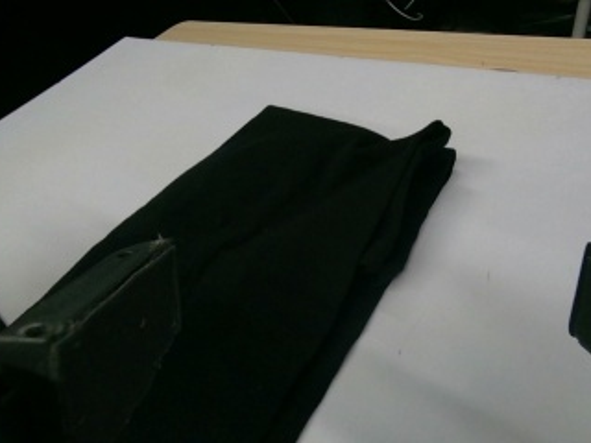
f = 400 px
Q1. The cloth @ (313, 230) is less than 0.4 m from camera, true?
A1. Yes

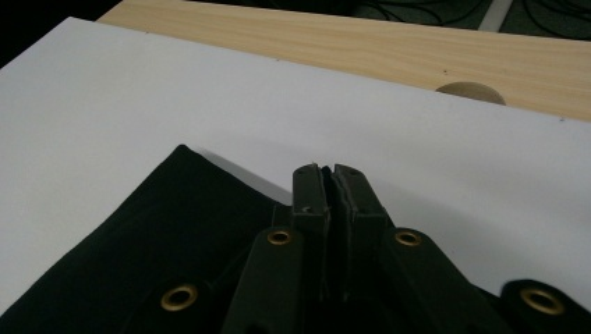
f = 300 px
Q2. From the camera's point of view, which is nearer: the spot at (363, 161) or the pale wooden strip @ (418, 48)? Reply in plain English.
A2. The spot at (363, 161) is in front.

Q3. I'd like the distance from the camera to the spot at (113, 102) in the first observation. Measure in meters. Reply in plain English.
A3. The depth is 0.491 m.

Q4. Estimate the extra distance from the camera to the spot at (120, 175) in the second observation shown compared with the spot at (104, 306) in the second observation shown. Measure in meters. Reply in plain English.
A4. 0.063 m.

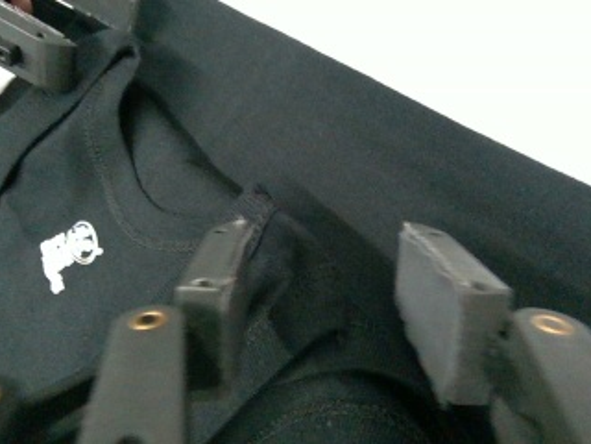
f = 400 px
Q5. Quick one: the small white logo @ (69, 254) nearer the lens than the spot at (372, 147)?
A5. No

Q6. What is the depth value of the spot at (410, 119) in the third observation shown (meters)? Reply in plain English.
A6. 0.146 m from the camera.

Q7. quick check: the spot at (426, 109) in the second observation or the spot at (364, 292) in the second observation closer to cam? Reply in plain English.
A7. The spot at (364, 292) in the second observation is nearer the lens.

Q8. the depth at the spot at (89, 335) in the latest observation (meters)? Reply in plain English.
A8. Roughly 0.155 m from the viewpoint.

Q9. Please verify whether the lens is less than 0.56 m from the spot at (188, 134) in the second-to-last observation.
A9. Yes

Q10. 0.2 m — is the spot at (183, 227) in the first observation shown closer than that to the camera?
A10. No

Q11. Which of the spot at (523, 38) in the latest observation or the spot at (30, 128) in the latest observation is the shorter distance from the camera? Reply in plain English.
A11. Going with the spot at (523, 38) in the latest observation.

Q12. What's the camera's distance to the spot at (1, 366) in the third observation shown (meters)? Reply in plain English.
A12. Maybe 0.170 m.

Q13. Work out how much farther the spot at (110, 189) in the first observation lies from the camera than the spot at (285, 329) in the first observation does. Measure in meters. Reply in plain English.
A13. Estimated 0.152 m.

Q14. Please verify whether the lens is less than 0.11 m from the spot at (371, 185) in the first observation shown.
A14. No

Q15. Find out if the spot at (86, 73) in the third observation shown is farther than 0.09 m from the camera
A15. Yes

